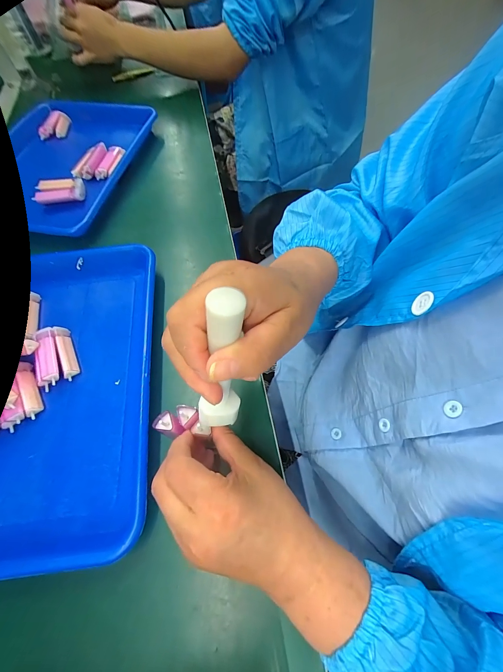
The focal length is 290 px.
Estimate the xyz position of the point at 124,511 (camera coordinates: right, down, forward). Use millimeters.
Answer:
(-106, 146, 239)

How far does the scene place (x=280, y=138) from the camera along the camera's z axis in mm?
733

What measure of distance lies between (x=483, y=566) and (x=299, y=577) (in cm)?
11.6

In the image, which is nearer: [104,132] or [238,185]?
[104,132]

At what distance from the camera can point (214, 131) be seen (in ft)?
3.065

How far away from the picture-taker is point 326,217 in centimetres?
25.6

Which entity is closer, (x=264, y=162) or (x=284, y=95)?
(x=284, y=95)

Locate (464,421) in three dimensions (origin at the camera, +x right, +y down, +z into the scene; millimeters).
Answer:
(147, 59, 199)

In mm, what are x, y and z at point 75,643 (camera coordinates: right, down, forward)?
(-132, 231, 215)

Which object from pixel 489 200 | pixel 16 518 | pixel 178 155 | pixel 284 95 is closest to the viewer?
pixel 489 200

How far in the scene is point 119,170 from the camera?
17.75 inches

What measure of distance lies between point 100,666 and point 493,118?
1.466 ft

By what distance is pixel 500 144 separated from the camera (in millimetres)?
169

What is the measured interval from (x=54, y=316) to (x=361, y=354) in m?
0.367

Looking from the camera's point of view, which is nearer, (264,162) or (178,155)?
(178,155)

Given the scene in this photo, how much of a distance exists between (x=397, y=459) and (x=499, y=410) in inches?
4.15

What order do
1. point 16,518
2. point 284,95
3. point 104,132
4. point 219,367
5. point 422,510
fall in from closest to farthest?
point 219,367 < point 422,510 < point 16,518 < point 104,132 < point 284,95

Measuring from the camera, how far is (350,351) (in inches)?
13.63

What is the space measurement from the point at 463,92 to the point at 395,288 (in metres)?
0.143

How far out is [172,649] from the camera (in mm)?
215

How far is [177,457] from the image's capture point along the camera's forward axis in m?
0.197

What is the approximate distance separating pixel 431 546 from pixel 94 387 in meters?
0.334

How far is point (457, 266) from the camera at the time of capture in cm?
20.4
